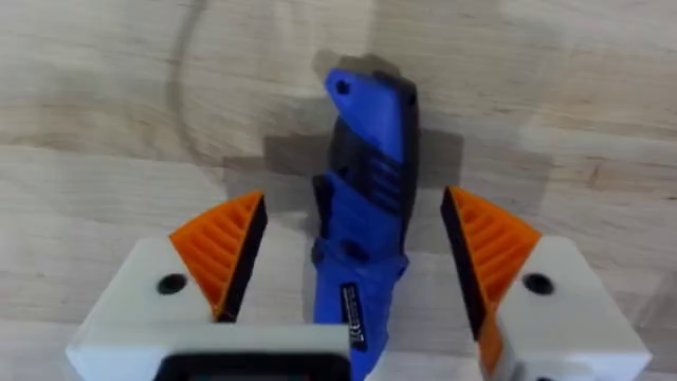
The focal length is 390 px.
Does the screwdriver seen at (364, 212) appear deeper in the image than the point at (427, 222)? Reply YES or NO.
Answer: NO
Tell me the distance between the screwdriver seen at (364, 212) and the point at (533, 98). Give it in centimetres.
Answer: 11.2 cm
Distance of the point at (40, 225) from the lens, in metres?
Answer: 0.244 m
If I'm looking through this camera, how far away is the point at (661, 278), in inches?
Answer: 10.4 in
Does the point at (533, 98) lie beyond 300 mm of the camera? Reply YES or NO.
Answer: NO
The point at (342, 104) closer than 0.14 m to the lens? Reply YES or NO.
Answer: NO
